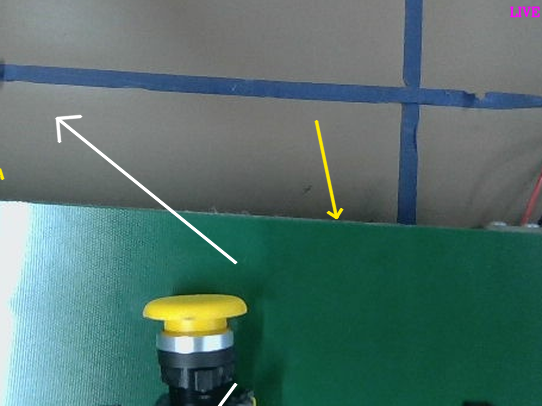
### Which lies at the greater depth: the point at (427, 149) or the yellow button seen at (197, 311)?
point at (427, 149)

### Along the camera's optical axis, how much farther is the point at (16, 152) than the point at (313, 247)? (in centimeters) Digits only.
7.4

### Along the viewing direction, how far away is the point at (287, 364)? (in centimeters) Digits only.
22.5

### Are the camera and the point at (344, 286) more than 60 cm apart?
No.

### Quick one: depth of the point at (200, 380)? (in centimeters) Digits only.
20.3

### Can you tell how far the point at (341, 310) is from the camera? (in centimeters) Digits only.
22.9

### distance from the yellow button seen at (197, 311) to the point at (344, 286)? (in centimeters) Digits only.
6.3

